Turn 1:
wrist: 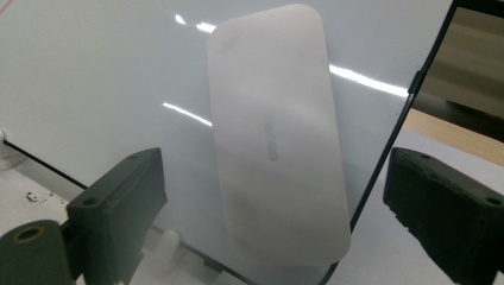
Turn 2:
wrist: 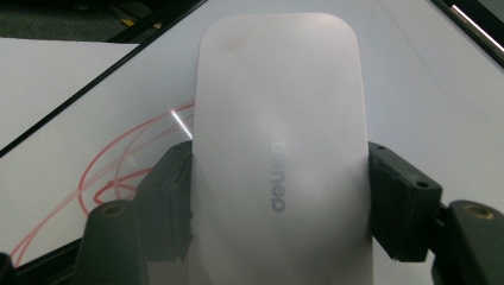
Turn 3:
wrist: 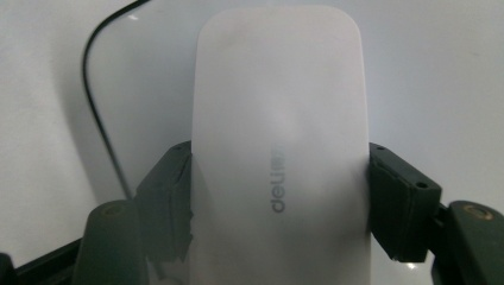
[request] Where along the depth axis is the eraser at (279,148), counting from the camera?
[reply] 8.4 cm.
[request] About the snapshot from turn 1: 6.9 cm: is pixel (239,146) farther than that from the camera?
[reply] Yes.
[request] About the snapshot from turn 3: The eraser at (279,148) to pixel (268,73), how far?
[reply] 2.6 cm.
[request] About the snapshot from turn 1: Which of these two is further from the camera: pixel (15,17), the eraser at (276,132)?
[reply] Pixel (15,17).
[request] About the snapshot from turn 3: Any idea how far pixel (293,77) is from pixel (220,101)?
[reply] 2.6 cm.
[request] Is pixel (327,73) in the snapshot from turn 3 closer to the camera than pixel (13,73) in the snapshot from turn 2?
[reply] Yes.
